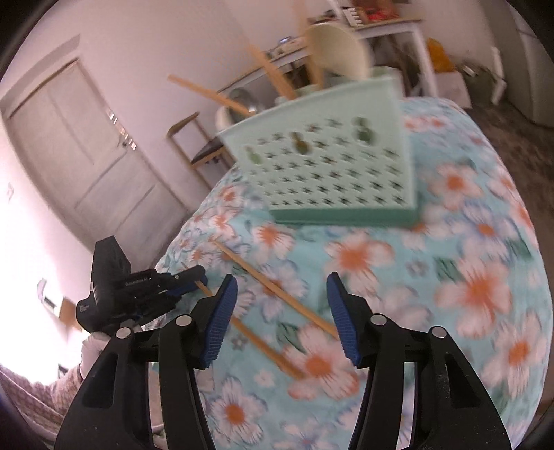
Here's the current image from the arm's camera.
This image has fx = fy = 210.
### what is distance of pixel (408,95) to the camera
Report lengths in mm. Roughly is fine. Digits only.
1042

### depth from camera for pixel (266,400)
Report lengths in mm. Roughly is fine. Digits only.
132

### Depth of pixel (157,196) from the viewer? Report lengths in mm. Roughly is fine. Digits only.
1574

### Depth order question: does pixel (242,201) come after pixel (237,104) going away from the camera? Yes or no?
Yes.

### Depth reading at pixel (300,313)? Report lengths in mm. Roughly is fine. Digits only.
179

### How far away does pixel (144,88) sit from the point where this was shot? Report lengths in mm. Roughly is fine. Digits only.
1140

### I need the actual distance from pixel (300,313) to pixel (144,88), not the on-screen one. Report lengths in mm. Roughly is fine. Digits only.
1877

